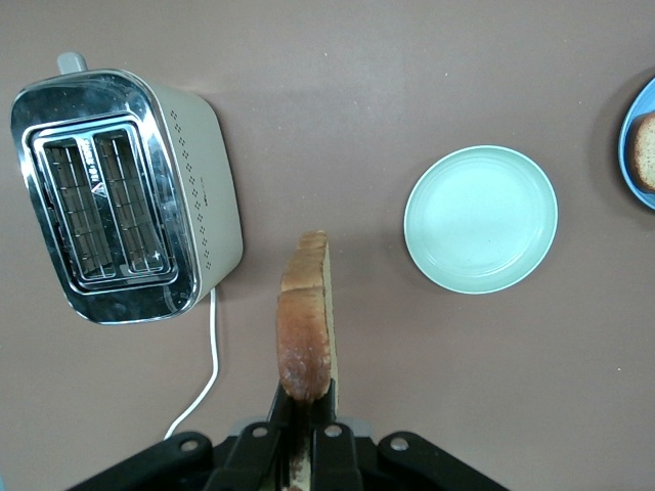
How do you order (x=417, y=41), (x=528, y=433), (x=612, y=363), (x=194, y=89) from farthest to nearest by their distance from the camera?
1. (x=528, y=433)
2. (x=612, y=363)
3. (x=194, y=89)
4. (x=417, y=41)

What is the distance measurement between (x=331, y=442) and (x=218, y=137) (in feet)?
1.540

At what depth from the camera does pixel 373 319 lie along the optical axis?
590 mm

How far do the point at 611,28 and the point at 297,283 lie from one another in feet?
1.816

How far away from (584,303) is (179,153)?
1.859 feet

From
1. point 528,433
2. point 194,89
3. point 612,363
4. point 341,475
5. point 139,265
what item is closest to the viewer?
point 341,475

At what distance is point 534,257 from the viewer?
1.754 ft

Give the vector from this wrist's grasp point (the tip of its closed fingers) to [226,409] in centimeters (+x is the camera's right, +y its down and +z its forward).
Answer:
(-16.1, 19.9, 48.1)

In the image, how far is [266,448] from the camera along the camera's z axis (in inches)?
4.27

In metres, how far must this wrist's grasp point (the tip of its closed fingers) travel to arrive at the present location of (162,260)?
0.288

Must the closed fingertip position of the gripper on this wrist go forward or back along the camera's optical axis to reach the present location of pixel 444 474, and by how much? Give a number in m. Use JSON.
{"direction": "back", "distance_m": 0.069}

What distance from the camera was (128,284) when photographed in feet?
1.327

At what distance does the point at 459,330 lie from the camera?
585 millimetres

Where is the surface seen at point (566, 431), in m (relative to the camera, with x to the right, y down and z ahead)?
(0.367, 0.283, 0.613)

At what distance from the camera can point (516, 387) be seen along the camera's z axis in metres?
0.601

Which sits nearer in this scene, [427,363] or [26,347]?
[427,363]

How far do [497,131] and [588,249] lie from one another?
0.685 feet

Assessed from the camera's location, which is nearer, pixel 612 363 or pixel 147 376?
pixel 612 363

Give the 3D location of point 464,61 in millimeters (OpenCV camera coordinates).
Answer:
(168, -237, 497)

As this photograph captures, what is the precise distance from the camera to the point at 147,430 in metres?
0.665

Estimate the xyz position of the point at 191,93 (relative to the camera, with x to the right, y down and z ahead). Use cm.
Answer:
(-18.7, -21.0, 52.9)

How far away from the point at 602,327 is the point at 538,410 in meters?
0.158

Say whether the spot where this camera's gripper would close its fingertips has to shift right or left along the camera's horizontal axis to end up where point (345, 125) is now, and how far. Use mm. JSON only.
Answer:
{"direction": "right", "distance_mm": 29}

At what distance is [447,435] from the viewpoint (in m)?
0.629

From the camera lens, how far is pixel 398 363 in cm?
60.5

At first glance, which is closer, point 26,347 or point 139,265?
point 139,265

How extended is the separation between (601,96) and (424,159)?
230mm
